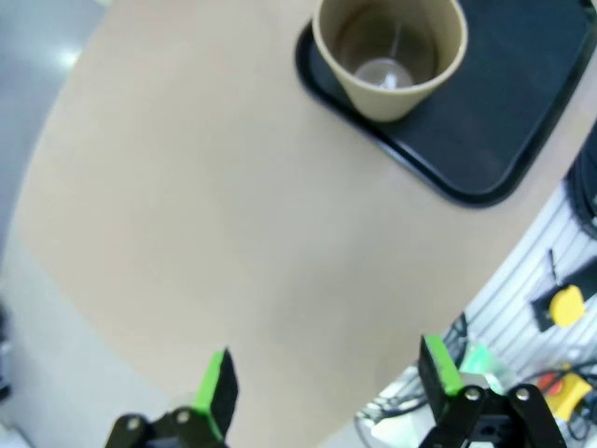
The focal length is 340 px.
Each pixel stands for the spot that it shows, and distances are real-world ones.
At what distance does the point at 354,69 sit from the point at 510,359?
1.615 feet

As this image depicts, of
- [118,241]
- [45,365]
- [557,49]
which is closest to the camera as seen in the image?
[557,49]

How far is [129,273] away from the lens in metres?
0.405

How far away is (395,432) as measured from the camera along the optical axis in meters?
0.482

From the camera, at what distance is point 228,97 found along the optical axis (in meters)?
0.342

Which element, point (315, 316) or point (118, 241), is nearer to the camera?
point (315, 316)

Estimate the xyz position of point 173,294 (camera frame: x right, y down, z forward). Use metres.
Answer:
(-0.152, 0.080, 0.396)

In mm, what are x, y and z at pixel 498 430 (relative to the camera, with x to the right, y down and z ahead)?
(61, 61, 77)

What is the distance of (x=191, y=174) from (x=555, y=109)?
1.332ft

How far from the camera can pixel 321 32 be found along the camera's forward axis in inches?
6.66

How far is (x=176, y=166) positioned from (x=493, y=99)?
0.349 m

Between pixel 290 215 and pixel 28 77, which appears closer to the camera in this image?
pixel 290 215

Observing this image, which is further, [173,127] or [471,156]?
[173,127]

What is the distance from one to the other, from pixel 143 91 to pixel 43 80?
66.02 inches

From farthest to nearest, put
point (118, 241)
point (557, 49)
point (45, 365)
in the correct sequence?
point (45, 365) > point (118, 241) > point (557, 49)

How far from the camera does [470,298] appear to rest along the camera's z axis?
32.5 cm

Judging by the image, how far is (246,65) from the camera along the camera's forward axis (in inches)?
13.08

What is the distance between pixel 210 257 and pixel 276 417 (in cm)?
22.6

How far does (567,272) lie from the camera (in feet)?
1.375

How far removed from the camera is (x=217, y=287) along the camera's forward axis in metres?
0.381

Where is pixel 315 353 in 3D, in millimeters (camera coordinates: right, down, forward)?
(20, 141, 370)

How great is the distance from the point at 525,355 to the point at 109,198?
0.668 m

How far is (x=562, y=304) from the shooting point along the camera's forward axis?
0.401m
